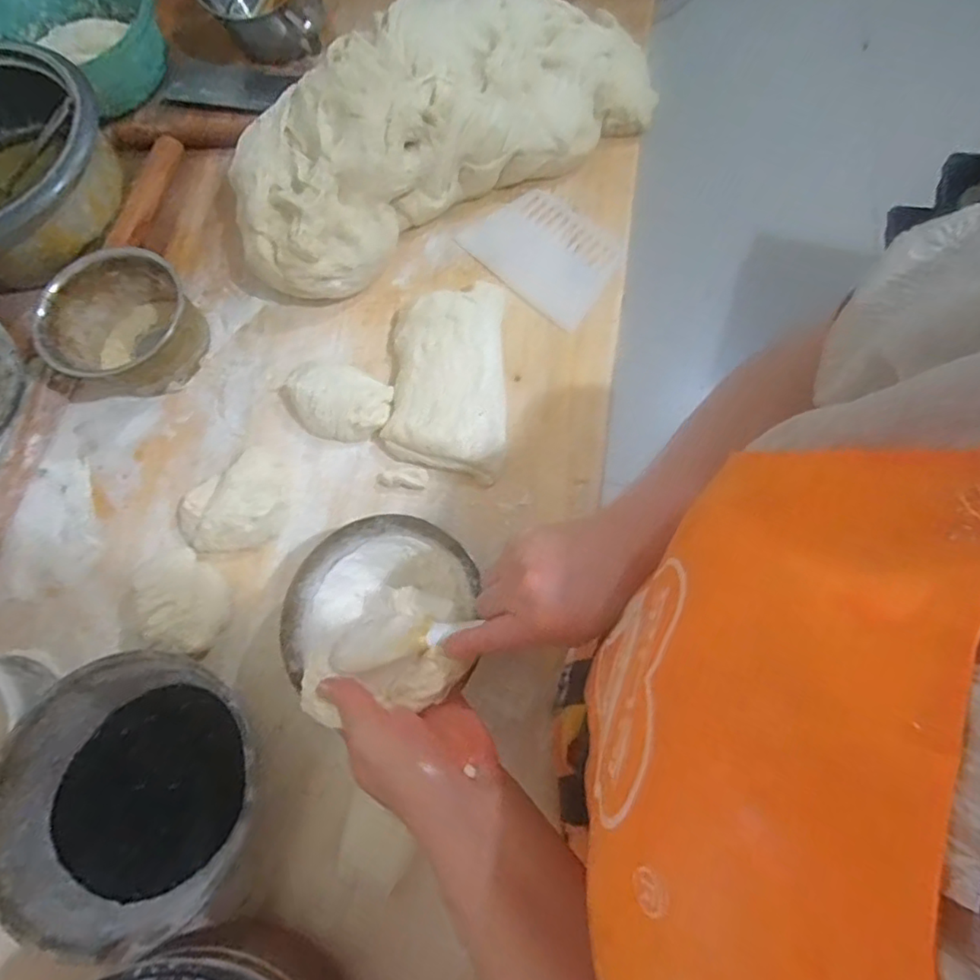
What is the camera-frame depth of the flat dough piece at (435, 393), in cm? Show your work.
Edge pixels: (478, 282), (456, 473)
True size across the line of sight ≈ 19.3 cm
Size in the image = sqrt((478 - 456)^2 + (473 - 282)^2) = 192 px
Focal length ≈ 580 px
Depth = focal length * true size / size in the image = 580 * 19.3 / 192 = 58.3 cm
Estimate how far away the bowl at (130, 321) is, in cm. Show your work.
Edge pixels: (30, 321), (207, 321)
True size across the line of sight ≈ 17.2 cm
Size in the image = 207 - 30 = 177 px
Depth = focal length * true size / size in the image = 580 * 17.2 / 177 = 56.4 cm
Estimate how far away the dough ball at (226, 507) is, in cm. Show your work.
Edge pixels: (184, 541), (285, 467)
True size across the line of sight ≈ 11.7 cm
Size in the image = sqrt((285 - 184)^2 + (541 - 467)^2) = 125 px
Depth = focal length * true size / size in the image = 580 * 11.7 / 125 = 54.3 cm
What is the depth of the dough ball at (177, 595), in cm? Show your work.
Edge pixels: (178, 547), (178, 654)
True size across the line of sight ≈ 9.3 cm
Size in the image = 654 - 547 = 107 px
Depth = focal length * true size / size in the image = 580 * 9.3 / 107 = 50.4 cm
